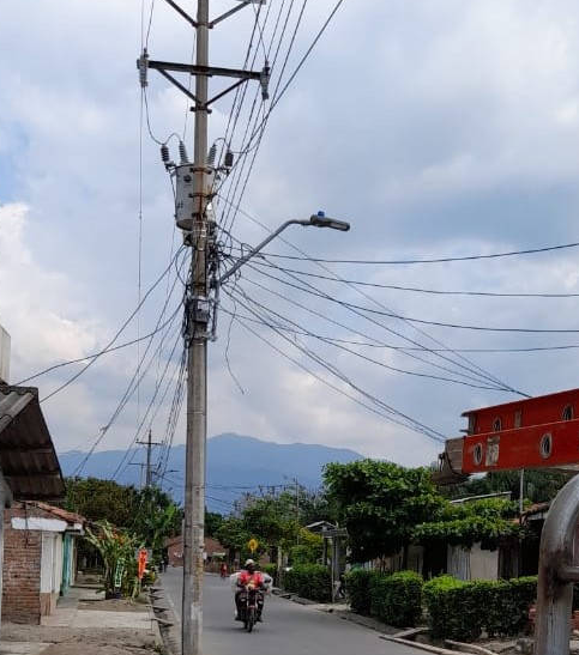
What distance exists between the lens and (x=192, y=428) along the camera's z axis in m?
13.7

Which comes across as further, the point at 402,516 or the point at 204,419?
the point at 402,516

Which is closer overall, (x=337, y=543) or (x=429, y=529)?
(x=429, y=529)

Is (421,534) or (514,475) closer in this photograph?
(421,534)

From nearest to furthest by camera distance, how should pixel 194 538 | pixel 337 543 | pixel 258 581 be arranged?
pixel 194 538 → pixel 258 581 → pixel 337 543

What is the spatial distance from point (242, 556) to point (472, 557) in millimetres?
47059

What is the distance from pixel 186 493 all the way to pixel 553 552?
10986mm

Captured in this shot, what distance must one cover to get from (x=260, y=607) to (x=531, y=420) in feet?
65.7

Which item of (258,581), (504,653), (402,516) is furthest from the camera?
(402,516)

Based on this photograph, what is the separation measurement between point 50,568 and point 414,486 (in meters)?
10.6

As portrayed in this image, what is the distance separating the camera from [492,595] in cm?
2093

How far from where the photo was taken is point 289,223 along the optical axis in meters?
15.0

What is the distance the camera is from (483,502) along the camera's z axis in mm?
28397

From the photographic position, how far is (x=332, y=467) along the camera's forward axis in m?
30.6

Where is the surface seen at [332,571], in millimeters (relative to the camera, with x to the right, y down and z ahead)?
(1832, 10379, 42875)

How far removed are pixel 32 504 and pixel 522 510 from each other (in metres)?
12.5

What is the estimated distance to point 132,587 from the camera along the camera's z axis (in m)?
32.5

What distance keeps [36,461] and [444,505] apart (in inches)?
650

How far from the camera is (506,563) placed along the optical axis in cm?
2823

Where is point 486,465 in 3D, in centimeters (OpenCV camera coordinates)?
(123, 86, 630)

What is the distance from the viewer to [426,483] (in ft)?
97.5

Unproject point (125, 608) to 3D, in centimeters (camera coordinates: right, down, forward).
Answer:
(-465, 797, 2864)

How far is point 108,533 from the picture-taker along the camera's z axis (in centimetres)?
3172
